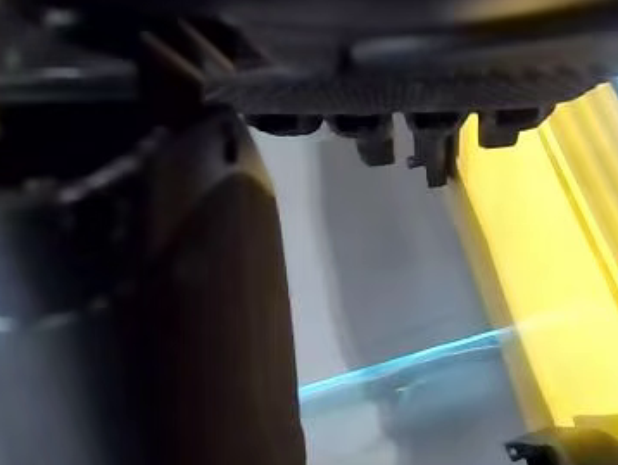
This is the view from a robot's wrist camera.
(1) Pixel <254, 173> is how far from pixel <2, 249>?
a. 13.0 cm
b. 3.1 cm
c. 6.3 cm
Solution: b. 3.1 cm
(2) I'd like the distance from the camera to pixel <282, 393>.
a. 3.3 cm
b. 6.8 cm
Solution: b. 6.8 cm
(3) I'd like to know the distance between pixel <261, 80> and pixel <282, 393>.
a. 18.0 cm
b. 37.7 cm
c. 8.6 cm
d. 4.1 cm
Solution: d. 4.1 cm
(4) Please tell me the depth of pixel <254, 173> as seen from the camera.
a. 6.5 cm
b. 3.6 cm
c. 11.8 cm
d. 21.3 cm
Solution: a. 6.5 cm
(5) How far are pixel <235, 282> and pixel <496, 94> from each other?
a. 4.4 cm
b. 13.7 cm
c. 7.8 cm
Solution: a. 4.4 cm
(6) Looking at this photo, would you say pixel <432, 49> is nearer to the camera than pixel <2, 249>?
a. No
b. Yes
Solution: a. No
